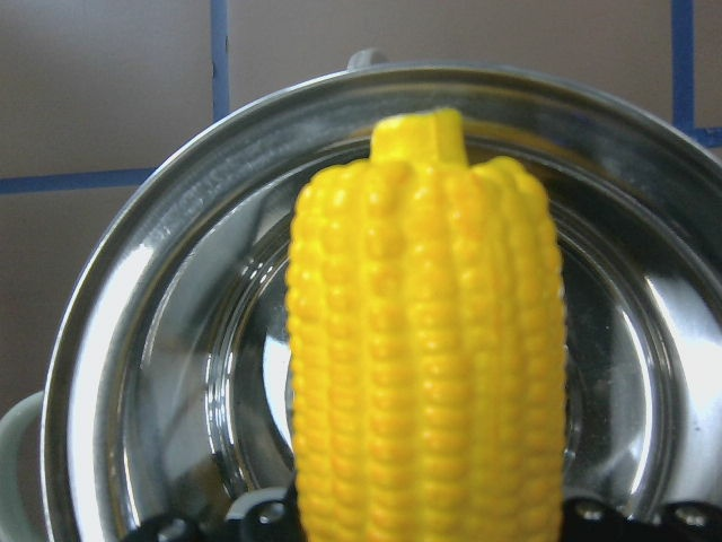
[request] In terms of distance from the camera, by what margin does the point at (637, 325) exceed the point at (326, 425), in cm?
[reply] 8.4 centimetres.
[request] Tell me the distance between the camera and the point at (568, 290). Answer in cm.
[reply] 21.4 centimetres.
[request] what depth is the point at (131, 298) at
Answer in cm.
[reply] 17.3 centimetres.
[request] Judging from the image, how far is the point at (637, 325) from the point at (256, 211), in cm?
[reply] 14.8 centimetres.
